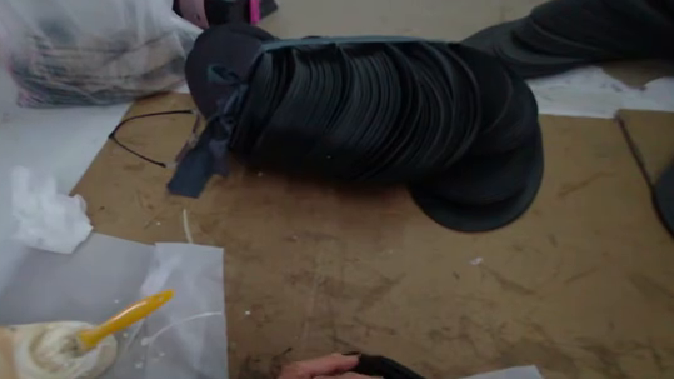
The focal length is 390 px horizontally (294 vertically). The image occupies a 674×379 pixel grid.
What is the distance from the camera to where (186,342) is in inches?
13.81

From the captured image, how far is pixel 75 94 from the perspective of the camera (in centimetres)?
57.2

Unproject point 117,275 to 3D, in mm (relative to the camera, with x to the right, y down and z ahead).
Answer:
(-249, 127, 401)

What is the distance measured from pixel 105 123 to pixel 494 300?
615mm

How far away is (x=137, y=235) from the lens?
43.7cm

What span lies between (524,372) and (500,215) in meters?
0.220

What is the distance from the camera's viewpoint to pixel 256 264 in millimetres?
421

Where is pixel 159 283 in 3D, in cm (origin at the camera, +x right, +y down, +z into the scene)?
(-19.4, 13.5, 39.2)

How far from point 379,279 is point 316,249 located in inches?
3.25

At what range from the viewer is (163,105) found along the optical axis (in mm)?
606

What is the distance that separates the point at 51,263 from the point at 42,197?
109 mm

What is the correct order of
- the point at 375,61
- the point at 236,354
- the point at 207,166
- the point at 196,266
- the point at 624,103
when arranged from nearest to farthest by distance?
1. the point at 236,354
2. the point at 196,266
3. the point at 375,61
4. the point at 207,166
5. the point at 624,103

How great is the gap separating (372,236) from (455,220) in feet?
0.329

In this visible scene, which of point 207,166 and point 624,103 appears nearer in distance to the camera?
point 207,166

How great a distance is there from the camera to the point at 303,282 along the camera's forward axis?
40.9cm

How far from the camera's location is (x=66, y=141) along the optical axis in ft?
1.807

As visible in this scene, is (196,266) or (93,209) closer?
(196,266)

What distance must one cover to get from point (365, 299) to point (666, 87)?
616 millimetres

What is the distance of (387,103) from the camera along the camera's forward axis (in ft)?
1.412

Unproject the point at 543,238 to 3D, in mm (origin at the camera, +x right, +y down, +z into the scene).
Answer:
(232, 77, 475)

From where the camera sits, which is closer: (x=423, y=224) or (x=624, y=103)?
(x=423, y=224)

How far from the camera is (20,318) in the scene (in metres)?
0.359

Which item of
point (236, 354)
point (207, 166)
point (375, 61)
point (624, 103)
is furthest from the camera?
point (624, 103)
